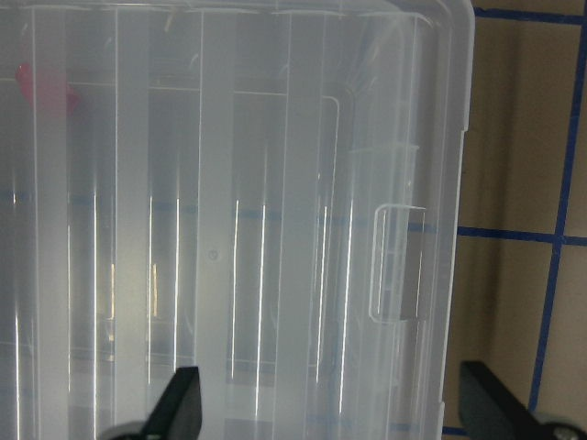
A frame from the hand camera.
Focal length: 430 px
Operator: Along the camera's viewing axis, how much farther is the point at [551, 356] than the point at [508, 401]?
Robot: 378 mm.
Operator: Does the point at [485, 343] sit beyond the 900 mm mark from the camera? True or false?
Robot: False.
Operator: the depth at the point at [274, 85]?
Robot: 450 mm.
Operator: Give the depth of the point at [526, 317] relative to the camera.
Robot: 491 mm.
